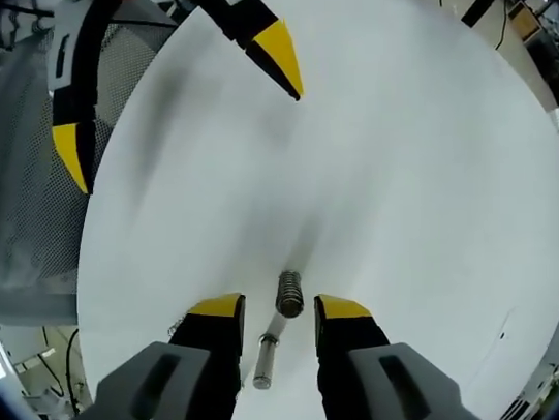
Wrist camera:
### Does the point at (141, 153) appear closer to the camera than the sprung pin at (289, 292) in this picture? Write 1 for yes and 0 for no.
0

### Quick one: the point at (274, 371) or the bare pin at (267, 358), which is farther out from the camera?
the point at (274, 371)

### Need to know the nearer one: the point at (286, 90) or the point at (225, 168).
The point at (286, 90) is closest.

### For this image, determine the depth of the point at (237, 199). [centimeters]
Looks like 16.8 cm.

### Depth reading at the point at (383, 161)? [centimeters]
About 16.5 cm.

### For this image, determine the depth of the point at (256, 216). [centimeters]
16.7 cm.

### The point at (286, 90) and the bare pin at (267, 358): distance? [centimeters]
Looks like 18.1 cm.

